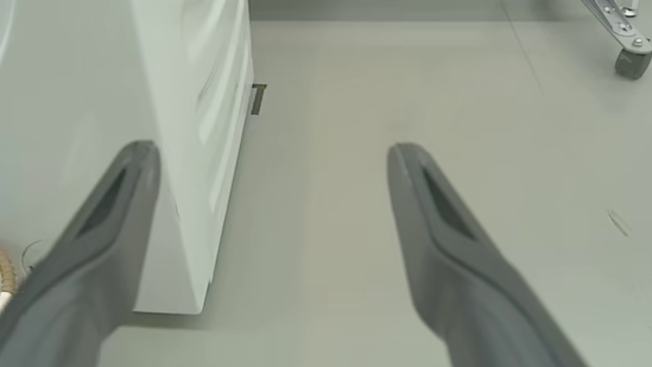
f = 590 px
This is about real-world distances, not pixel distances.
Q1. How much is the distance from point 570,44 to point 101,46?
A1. 0.849 m.

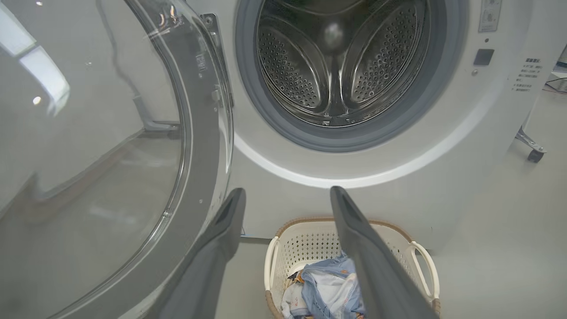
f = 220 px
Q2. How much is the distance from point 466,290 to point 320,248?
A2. 0.332 m.

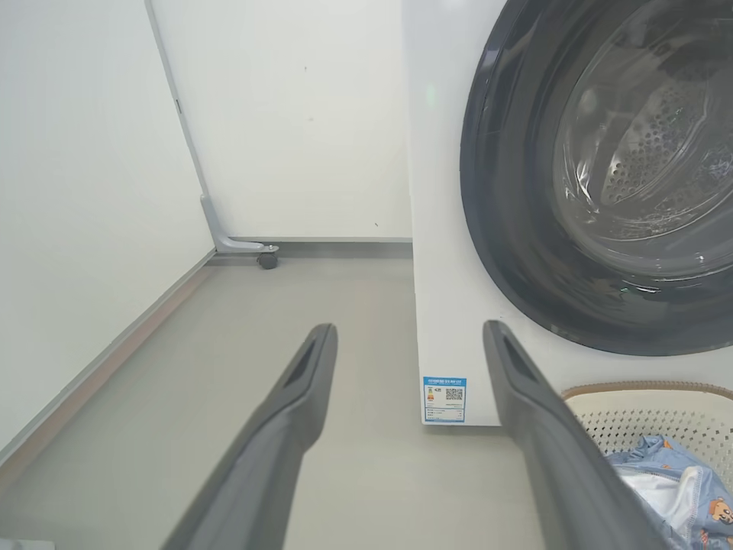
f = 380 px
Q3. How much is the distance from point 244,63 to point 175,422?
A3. 0.758 m.

